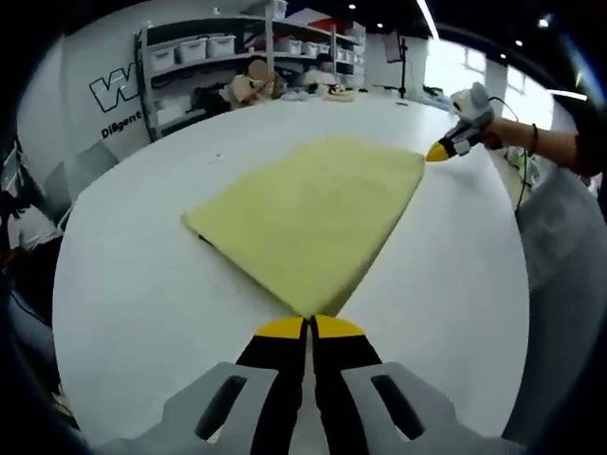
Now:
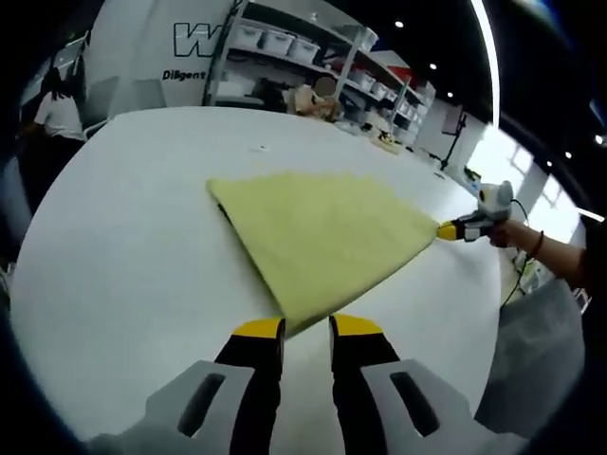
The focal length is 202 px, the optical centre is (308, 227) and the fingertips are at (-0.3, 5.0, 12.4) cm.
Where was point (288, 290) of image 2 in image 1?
[293, 289]
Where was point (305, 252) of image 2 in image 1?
[300, 244]
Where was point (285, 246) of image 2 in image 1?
[277, 248]
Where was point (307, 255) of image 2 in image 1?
[303, 246]
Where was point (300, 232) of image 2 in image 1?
[287, 226]
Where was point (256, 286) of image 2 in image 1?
[261, 299]
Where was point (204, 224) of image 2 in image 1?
[192, 259]
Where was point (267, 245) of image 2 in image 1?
[258, 255]
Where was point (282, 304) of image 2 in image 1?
[292, 305]
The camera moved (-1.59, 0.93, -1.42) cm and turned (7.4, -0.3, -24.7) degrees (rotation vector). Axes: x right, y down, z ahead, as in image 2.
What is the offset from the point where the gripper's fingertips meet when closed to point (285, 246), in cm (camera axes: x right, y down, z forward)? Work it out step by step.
Same point in image 1: (277, 248)
Lens distortion: small
With the camera's turn undone = (277, 248) rotated by (-7.4, 0.3, 24.7) degrees = (266, 259)
Parallax in x = 266 − 285 = -19 px
Pixels from centre = 266 − 308 = -42 px
Depth = (focal length × move right − pixels from centre × move ahead) ÷ parallax = (202 × (-1.59) − (-42) × (-1.42)) ÷ (-19) = (-321.18 − 59.64) ÷ (-19) = -380.82 ÷ (-19) = 20.0 cm
Right of the camera = (x − centre x) × depth ÷ focal length = (285 − 308) × 20.0 ÷ 202 = -2.3 cm
Down from the camera = (y − centre y) × depth ÷ focal length = (246 − 227) × 20.0 ÷ 202 = 1.9 cm
From the fingertips = (right, down, depth) − fingertips = (-2.3, 1.9, 20.0) − (-0.3, 5.0, 12.4) = (-2.0, -3.1, 7.6) cm
Between the fingers? no
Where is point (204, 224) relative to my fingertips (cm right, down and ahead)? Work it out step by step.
Same point in image 1: (192, 259)
Lens distortion: too large to triangulate
Estimated depth ≈ 19.6 cm
Right of the camera ≈ -11.1 cm
Down from the camera ≈ -0.3 cm
From the fingertips = (right, down, depth) − fingertips = (-11.1, -0.3, 19.6) − (-0.3, 5.0, 12.4) = (-10.8, -5.3, 7.2) cm
Between the fingers? no
